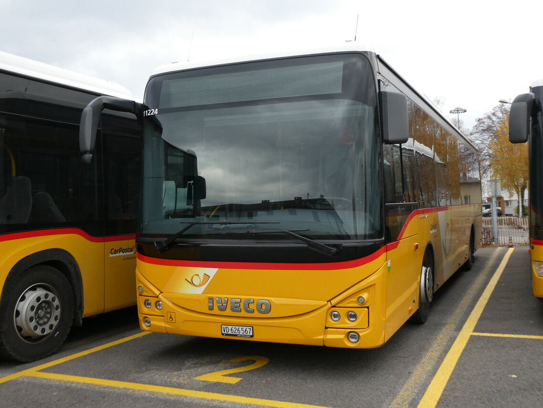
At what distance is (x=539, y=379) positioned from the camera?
5123 mm

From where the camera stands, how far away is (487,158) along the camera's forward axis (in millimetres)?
50180

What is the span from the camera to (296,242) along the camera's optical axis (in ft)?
16.8

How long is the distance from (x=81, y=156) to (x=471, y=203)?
9464 millimetres

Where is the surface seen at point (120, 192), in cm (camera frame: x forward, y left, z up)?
(746, 199, 15)

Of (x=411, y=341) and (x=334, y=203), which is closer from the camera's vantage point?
(x=334, y=203)

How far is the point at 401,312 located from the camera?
5.97 metres

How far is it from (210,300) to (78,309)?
2202 millimetres

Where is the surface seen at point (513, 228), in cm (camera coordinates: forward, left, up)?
(2490, -1065, -107)

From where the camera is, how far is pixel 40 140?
248 inches

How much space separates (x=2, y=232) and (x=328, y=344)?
3.42 metres

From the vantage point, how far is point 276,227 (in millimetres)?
5192

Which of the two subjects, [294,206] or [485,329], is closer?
[294,206]

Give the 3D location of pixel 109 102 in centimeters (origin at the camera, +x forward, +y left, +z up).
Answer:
(568, 162, 101)

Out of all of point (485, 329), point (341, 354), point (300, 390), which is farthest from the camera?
point (485, 329)

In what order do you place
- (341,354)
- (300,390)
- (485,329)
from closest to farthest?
(300,390) < (341,354) < (485,329)

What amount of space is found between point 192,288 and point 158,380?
0.90 metres

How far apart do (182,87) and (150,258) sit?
1780mm

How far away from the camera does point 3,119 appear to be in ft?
19.2

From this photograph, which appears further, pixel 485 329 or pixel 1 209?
pixel 485 329

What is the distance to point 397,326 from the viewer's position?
18.9ft

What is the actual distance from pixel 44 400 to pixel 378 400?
2.82m

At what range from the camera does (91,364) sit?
5958mm
